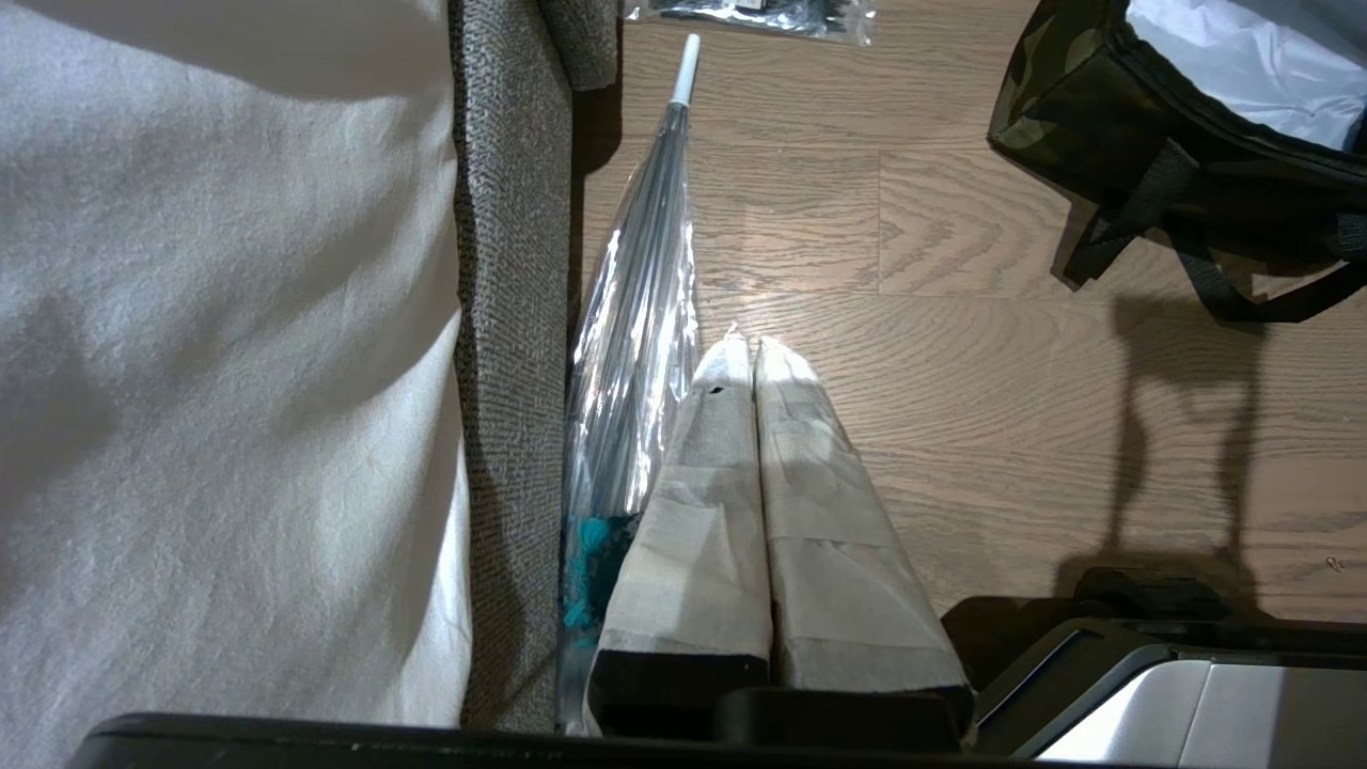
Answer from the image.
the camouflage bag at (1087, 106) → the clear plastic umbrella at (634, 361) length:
0.392 m.
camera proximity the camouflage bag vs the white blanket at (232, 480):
The white blanket.
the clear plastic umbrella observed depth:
0.579 m.
